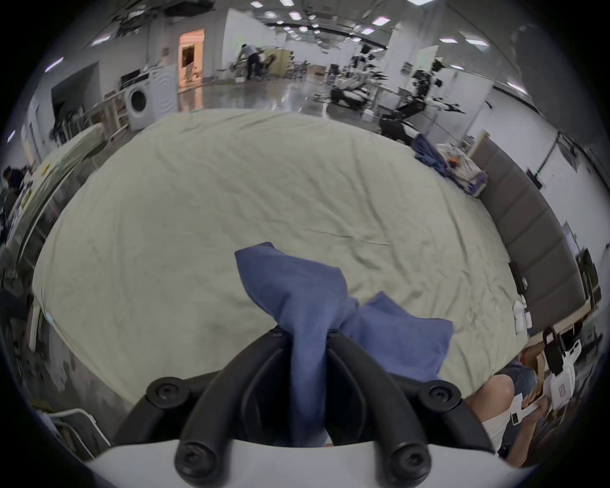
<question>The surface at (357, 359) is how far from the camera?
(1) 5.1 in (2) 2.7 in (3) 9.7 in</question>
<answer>2</answer>
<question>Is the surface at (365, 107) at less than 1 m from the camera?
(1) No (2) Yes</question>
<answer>1</answer>
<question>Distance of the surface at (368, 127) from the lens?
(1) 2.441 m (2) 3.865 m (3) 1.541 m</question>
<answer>1</answer>
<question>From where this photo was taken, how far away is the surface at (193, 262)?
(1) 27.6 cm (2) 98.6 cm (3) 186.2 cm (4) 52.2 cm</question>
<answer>1</answer>
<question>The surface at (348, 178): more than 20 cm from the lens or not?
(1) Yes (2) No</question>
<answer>1</answer>
